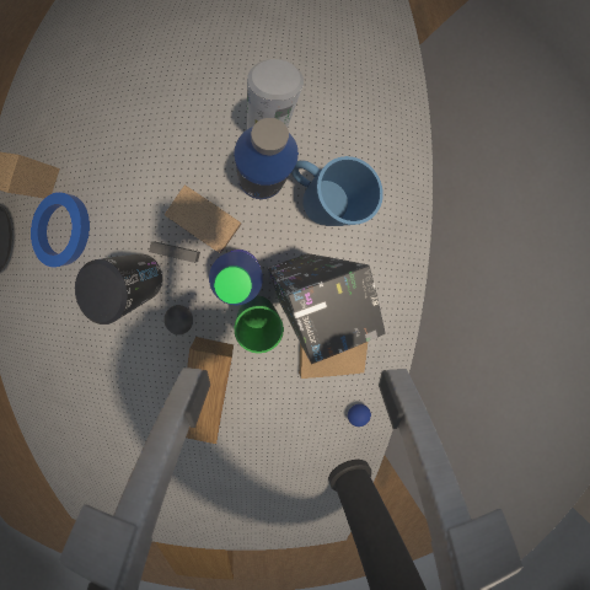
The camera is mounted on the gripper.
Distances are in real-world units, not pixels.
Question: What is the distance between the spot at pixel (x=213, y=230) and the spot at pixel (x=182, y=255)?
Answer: approximately 50 millimeters

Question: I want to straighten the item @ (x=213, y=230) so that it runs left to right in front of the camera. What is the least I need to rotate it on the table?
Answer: approximately 36 degrees

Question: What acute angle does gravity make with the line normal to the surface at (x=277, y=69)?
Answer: approximately 0 degrees

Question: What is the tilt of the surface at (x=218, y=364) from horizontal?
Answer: approximately 0 degrees

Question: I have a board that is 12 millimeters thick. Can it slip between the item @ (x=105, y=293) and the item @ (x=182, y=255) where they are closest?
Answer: nope

